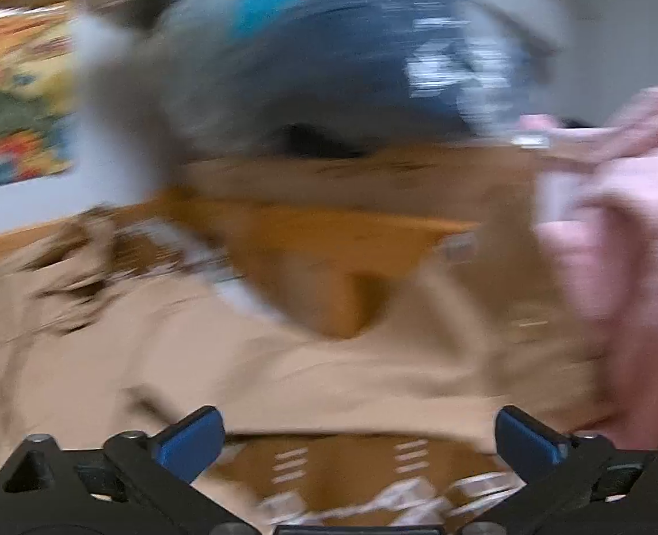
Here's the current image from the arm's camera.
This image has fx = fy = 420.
Relative to the spot at column 438, row 102, the spot at column 49, row 169 is further back by 394 mm.
Comparing the spot at column 377, row 504 and the spot at column 380, row 268, the smaller distance from the camera belongs to the spot at column 377, row 504.
The estimated distance from the spot at column 380, row 268 to the spot at column 120, row 167 is 651 mm.
The z-distance from the camera to the spot at column 7, row 160 is 641 mm.
The distance from the camera to the spot at column 607, row 213 is 215 mm.
The distance from the camera to the spot at column 120, row 167 is 788 mm.
